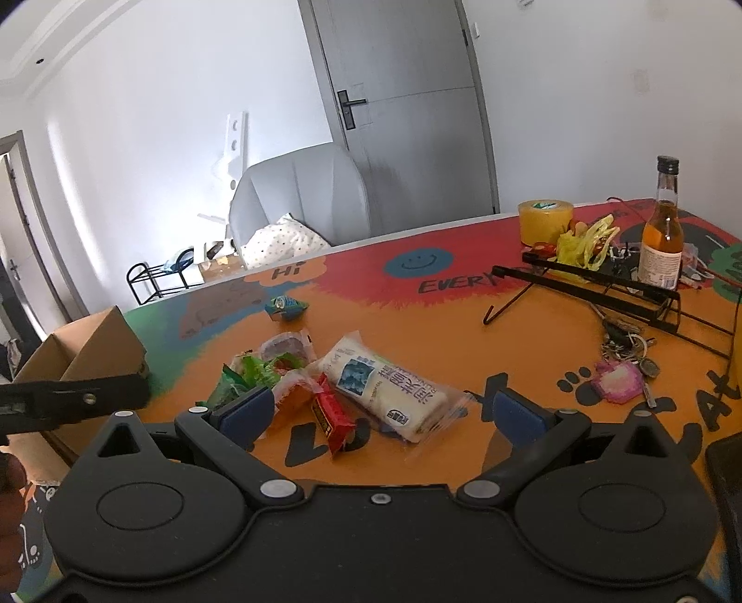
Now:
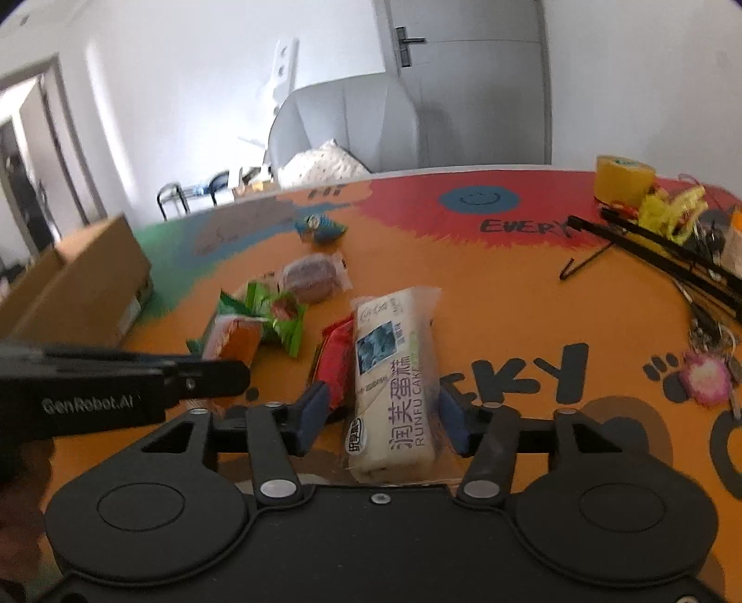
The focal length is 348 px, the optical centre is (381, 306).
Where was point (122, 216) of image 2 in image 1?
[115, 307]
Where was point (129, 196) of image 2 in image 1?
[99, 276]
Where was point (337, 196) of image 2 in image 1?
[297, 274]
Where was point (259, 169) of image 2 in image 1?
[221, 244]
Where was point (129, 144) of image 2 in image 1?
[95, 224]
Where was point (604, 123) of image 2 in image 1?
[541, 156]
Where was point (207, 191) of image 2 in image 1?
[174, 269]
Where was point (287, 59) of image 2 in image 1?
[238, 133]
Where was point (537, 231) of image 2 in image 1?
[467, 285]
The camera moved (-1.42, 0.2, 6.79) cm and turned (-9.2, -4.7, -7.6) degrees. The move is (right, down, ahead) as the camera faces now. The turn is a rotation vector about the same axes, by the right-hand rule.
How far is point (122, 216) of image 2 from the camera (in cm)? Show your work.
Match in image 1: (115, 307)
Lens distortion: too large to triangulate
Depth by eye ≈ 28.3 cm
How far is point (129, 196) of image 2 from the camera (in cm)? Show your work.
Match in image 1: (99, 276)
Lens distortion: too large to triangulate
Depth by eye ≈ 220.6 cm
